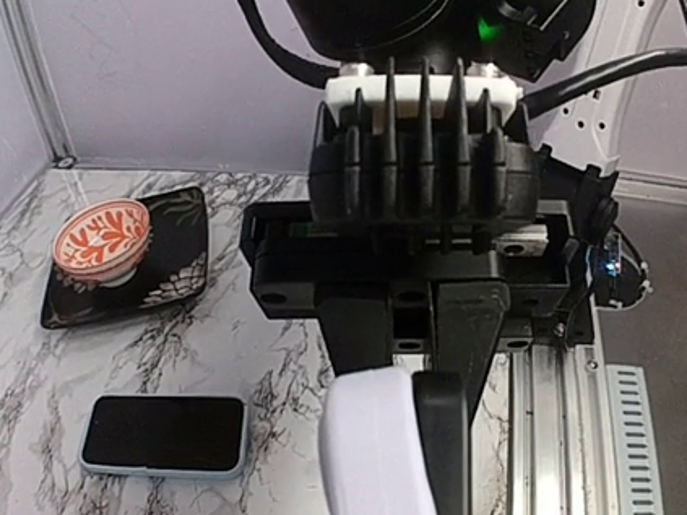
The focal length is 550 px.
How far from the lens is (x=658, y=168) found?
64.8 cm

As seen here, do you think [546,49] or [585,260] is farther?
[585,260]

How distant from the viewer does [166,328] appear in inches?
20.99

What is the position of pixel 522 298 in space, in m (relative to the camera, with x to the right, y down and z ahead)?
(0.057, 0.013, 0.170)

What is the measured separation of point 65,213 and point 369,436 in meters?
0.74

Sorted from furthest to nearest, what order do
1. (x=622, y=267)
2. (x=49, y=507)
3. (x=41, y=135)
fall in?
(x=41, y=135), (x=622, y=267), (x=49, y=507)

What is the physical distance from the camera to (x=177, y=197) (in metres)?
0.66

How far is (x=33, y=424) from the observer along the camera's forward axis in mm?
457

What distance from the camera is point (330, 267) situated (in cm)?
15.0

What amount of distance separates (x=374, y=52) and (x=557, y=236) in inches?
3.37

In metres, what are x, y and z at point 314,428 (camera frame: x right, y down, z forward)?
(-0.026, 0.141, 0.441)

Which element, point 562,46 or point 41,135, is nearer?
point 562,46

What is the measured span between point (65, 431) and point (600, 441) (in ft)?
1.56

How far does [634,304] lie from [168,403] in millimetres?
464

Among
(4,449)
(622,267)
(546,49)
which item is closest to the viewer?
(546,49)

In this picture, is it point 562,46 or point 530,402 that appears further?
point 530,402

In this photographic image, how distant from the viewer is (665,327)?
0.48 meters

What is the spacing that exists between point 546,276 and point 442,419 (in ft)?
0.29

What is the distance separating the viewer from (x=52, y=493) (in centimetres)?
40.5

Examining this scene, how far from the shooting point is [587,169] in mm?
424

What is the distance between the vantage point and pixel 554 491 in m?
0.38

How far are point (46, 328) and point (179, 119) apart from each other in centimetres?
39.3

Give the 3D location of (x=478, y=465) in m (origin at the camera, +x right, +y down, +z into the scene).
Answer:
(0.104, 0.164, 0.401)
